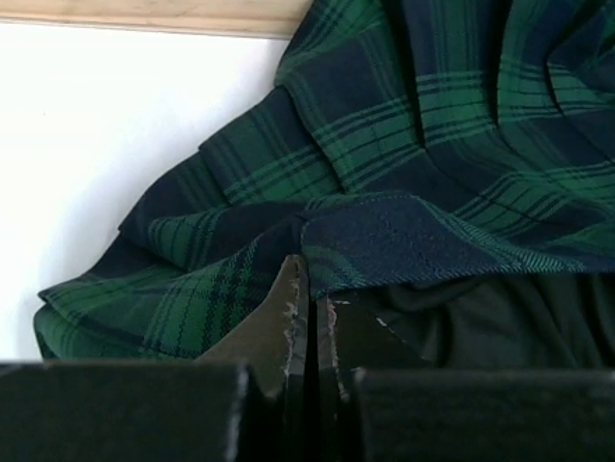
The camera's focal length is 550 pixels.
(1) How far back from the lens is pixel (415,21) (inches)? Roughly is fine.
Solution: Looks like 13in.
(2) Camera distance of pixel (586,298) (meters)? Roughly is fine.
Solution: Close to 0.33m.
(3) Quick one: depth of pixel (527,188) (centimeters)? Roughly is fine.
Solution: Maybe 33cm.
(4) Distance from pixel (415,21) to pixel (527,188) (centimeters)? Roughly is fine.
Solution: Roughly 12cm in a straight line.
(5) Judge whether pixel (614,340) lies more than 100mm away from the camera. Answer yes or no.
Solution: Yes.
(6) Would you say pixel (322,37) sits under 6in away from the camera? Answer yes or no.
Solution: No.
